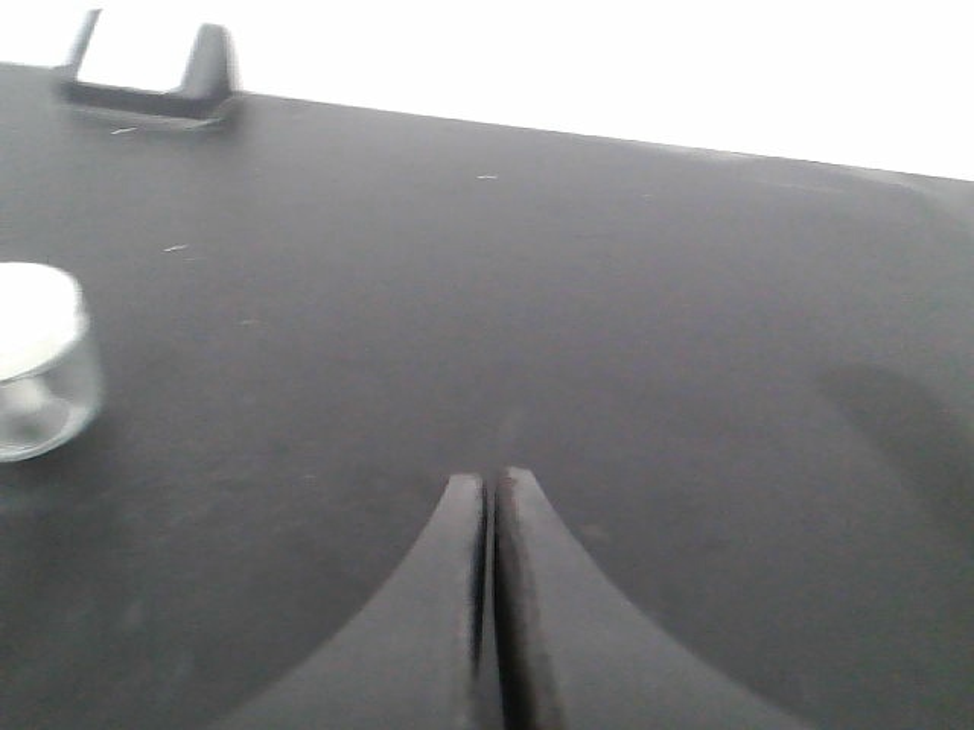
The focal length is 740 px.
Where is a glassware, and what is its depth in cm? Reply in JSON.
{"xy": [38, 364], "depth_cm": 36.3}
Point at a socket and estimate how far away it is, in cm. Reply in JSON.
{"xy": [146, 69], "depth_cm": 72.2}
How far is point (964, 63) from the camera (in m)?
0.724
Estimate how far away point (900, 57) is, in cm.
72.9
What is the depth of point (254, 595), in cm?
35.0
